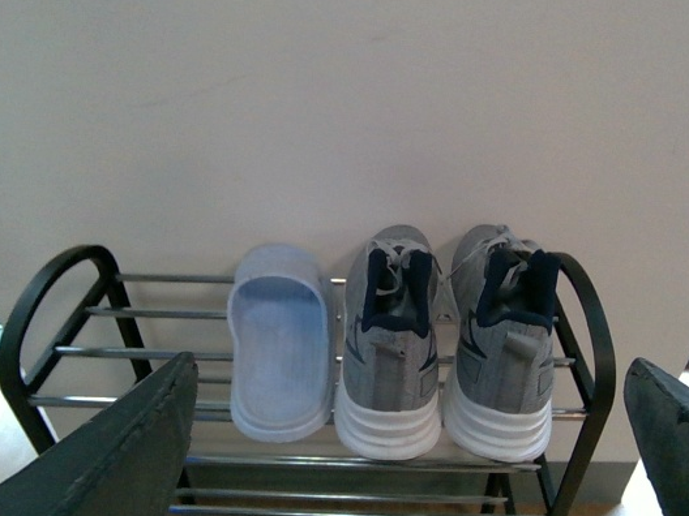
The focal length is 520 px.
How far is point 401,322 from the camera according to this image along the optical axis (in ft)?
1.069

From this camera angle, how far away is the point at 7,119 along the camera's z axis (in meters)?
0.500

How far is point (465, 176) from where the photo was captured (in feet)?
1.675

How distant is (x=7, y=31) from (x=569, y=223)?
55.5 cm

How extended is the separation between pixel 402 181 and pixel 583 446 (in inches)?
11.30

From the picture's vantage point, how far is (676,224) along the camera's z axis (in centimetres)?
53.0

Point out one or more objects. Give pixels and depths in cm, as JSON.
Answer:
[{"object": "shoe rack", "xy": [577, 365], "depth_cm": 43.1}]

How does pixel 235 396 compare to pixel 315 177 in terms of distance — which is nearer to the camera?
pixel 235 396

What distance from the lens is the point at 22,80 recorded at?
1.570 ft

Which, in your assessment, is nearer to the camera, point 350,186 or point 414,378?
point 414,378

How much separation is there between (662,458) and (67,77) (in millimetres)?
531

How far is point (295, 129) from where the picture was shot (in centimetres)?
49.2

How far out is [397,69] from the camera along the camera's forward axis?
17.95 inches

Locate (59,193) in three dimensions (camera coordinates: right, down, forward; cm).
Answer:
(-29.1, -6.6, 54.1)

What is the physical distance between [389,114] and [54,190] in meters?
0.349

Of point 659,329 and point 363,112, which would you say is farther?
point 659,329

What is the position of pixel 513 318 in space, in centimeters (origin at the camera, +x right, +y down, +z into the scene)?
(10.4, 3.7, 31.4)

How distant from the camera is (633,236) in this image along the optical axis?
1.773 feet
